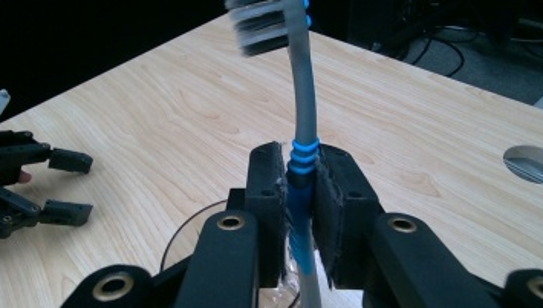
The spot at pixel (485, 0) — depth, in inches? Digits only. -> 59.0
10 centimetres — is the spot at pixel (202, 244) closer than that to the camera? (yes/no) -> Yes
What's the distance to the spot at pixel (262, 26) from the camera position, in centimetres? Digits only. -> 8.5
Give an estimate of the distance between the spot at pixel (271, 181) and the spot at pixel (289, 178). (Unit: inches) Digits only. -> 0.5
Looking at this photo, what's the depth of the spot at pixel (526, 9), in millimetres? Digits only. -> 1741
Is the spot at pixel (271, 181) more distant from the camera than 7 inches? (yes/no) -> No
